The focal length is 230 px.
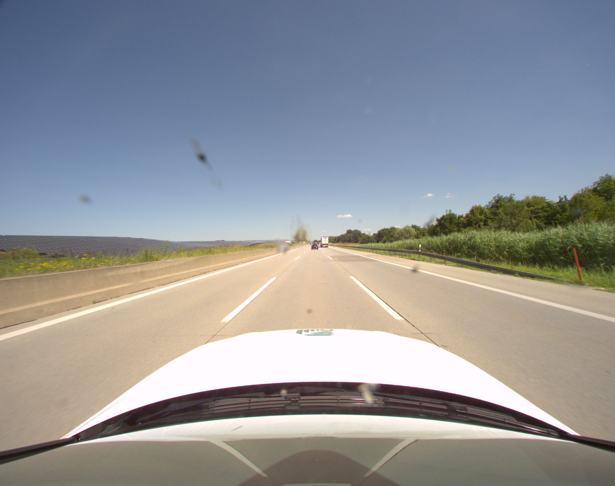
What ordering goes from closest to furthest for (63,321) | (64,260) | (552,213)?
1. (63,321)
2. (64,260)
3. (552,213)

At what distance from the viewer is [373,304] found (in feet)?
18.4

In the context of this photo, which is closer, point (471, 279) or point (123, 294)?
point (123, 294)

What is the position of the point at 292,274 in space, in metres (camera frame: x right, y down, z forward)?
(-0.93, 1.60, 11.24)

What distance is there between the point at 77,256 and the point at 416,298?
1059 cm

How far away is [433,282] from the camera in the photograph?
8.68m

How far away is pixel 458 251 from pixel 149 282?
875 inches

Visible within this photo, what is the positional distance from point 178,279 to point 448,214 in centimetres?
6022

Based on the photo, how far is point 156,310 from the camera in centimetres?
550

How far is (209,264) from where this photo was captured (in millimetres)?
13375

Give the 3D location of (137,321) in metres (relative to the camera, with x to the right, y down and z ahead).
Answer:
(-3.55, 1.60, 4.69)

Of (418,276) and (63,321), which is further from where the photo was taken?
(418,276)

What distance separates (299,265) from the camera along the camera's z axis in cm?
1612

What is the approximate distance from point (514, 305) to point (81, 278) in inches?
426

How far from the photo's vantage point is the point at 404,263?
16601 millimetres

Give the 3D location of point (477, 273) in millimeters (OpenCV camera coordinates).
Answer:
(7858, 1478, 10875)

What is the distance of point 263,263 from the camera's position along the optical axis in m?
18.9

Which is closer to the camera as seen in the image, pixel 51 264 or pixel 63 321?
pixel 63 321

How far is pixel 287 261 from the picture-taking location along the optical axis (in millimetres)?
19819

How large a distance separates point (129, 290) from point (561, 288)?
13.6 m

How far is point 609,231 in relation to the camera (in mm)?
10192

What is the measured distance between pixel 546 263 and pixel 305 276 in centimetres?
1333

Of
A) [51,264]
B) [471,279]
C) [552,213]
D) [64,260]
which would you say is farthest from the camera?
[552,213]
